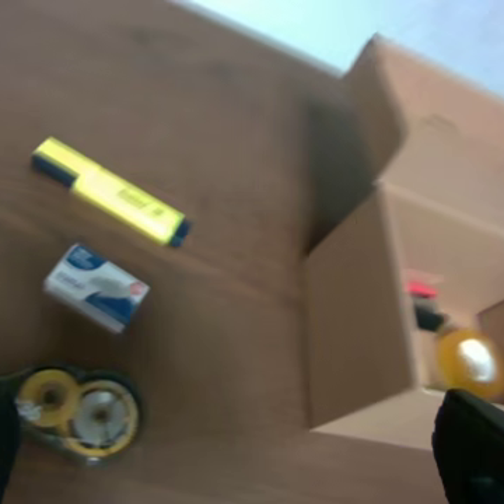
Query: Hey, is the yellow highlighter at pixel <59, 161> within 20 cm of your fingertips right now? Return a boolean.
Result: false
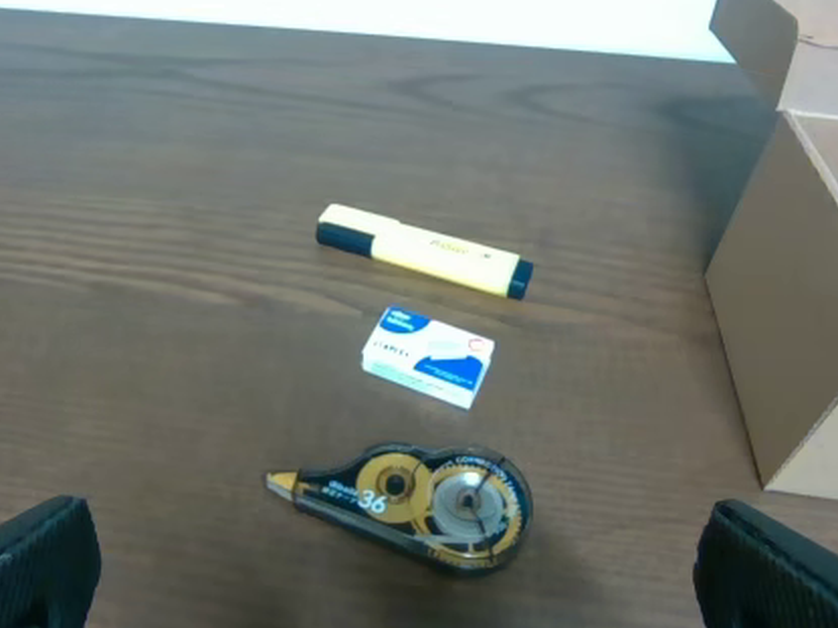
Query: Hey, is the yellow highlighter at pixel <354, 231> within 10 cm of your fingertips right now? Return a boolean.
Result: false
